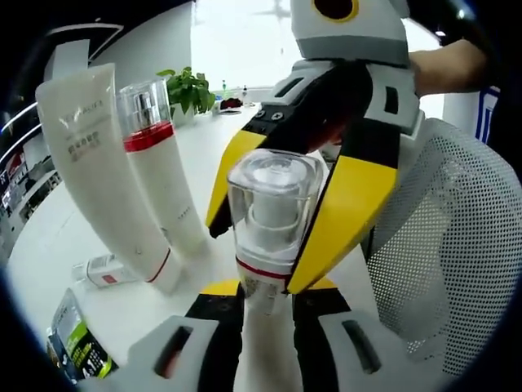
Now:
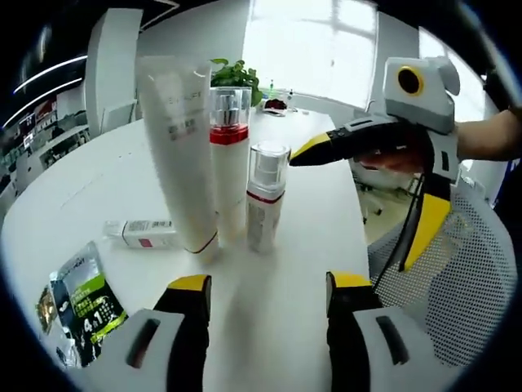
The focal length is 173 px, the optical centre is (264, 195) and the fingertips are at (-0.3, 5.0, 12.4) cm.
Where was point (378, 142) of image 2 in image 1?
[324, 105]
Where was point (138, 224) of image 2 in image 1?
[99, 261]
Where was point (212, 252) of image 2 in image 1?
[175, 275]
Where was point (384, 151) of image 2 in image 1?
[334, 117]
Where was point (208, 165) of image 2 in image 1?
[129, 178]
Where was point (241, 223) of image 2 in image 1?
[197, 235]
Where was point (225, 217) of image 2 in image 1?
[174, 233]
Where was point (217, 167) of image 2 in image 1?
[143, 178]
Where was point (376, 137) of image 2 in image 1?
[320, 99]
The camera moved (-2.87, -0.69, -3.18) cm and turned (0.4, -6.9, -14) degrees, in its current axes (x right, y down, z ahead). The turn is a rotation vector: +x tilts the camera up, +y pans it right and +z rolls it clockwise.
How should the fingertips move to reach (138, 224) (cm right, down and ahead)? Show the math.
Same point in image 1: (99, 261)
Lens distortion: too large to triangulate
Estimated depth ≈ 16.3 cm
Right of the camera ≈ -15.0 cm
Down from the camera ≈ 3.5 cm
From the fingertips = (right, down, depth) - fingertips = (-15.0, 3.5, 16.3) - (-0.3, 5.0, 12.4) = (-14.7, -1.5, 3.9) cm
Between the fingers? no
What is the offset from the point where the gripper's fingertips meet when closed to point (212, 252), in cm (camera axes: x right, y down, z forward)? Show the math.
Same point in image 1: (175, 275)
Lens distortion: too large to triangulate
Estimated depth ≈ 17.1 cm
Right of the camera ≈ -5.6 cm
Down from the camera ≈ 6.1 cm
From the fingertips = (right, down, depth) - fingertips = (-5.6, 6.1, 17.1) - (-0.3, 5.0, 12.4) = (-5.3, 1.1, 4.7) cm
Between the fingers? no
